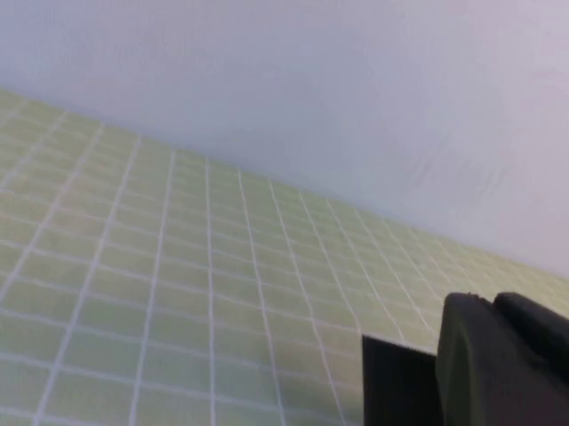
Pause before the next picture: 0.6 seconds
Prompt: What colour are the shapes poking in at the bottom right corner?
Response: They are black or very dark grey.

Prompt: If I drew a straight line from the spot at (566, 247) to the pale wall at (356, 88), how long would it be? A rough figure will do. Reply in plain English.
Response: I get 43 cm.

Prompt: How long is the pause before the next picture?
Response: The pause is 0.6 seconds.

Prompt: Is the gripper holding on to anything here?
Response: I can't clearly see it holding anything; only dark shapes show at the lower right.

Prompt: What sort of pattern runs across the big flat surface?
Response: a grid of pale lines

Prompt: delta depth the spot at (123, 181) vs the spot at (20, 185)? A rough figure will do. Reply in plain English.
Response: 9 cm more distance.

Prompt: distance from camera to the spot at (537, 245)? A rough figure will do. Reply in plain English.
Response: I'd say 83 cm.

